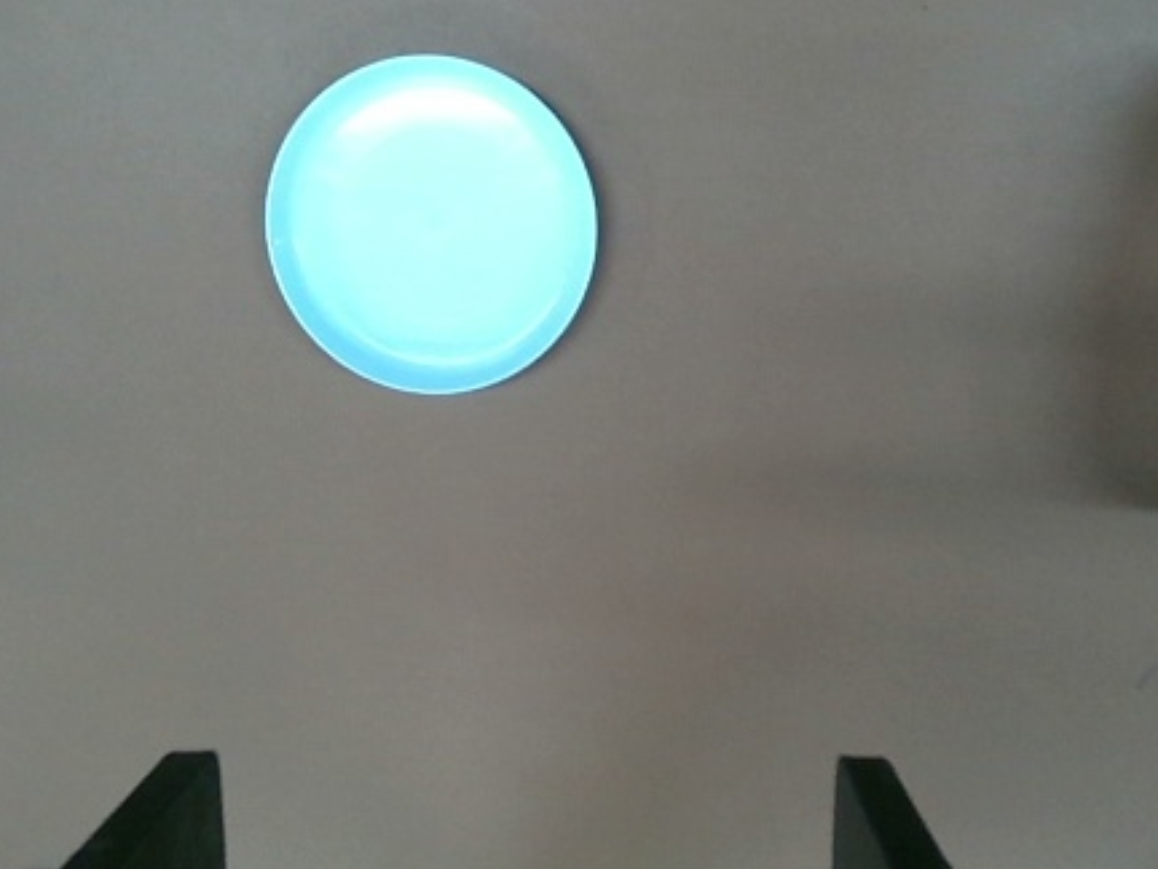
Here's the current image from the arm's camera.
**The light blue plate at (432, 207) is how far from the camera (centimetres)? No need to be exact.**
58

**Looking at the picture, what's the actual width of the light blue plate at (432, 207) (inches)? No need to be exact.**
7

